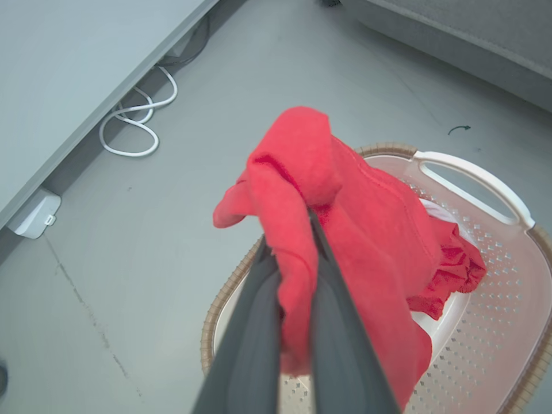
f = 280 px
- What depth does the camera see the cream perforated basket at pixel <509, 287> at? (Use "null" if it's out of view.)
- In this image, the depth of the cream perforated basket at pixel <509, 287> is roughly 25.5 cm.
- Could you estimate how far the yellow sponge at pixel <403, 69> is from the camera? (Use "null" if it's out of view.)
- null
